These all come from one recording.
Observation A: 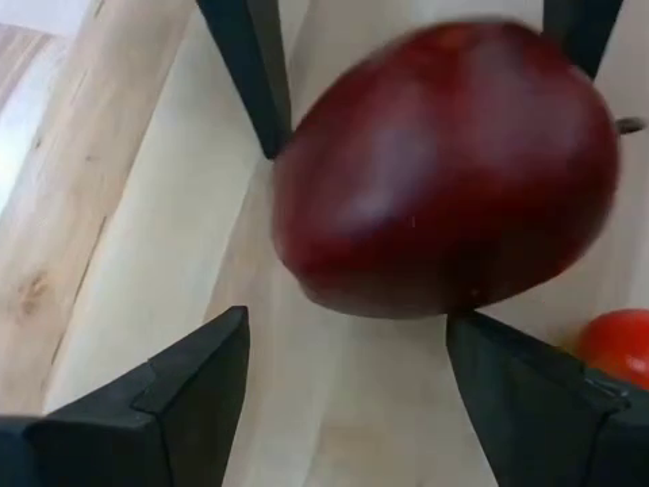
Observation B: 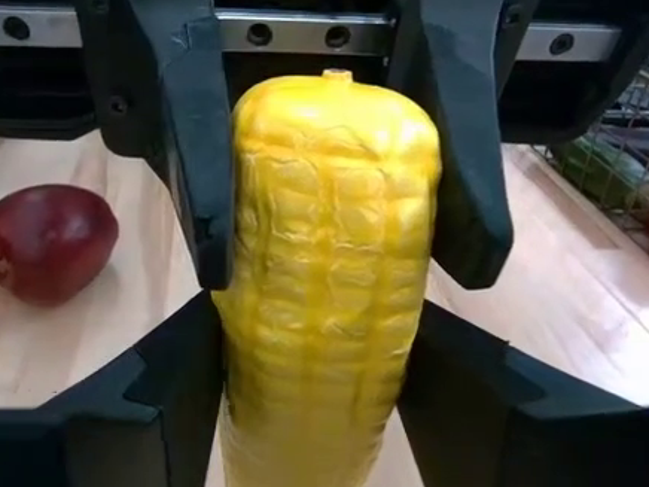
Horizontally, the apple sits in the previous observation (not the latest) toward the right.
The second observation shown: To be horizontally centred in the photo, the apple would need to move right.
